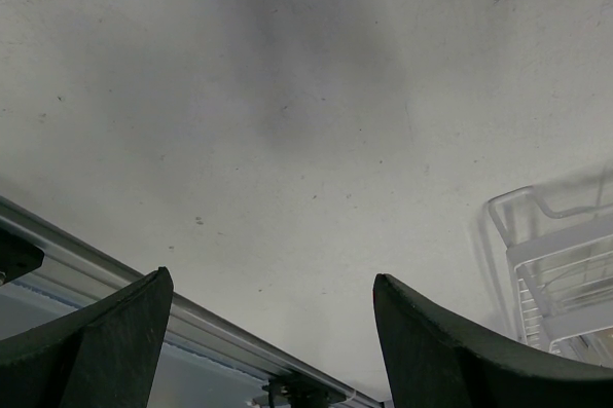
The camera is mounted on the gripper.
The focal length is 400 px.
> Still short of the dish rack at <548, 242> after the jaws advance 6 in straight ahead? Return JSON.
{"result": false}
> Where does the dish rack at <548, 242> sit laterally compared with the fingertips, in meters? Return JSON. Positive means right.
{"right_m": 0.179}
